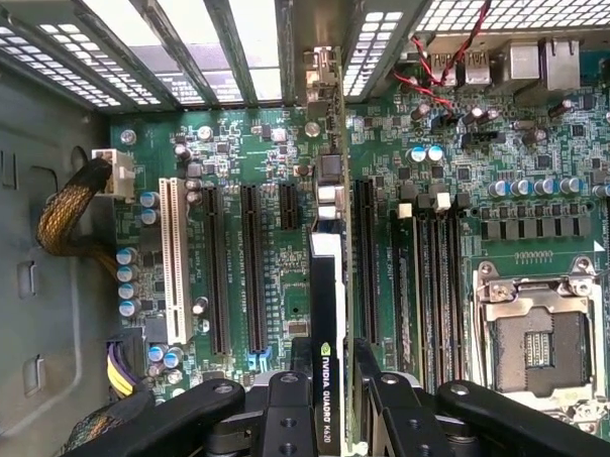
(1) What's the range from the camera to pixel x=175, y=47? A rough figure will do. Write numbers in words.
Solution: One hundred forty-four millimetres.
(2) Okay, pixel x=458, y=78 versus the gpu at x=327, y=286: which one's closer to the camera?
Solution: The gpu at x=327, y=286.
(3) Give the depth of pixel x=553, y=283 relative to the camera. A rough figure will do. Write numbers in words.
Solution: Two hundred twenty-one millimetres.
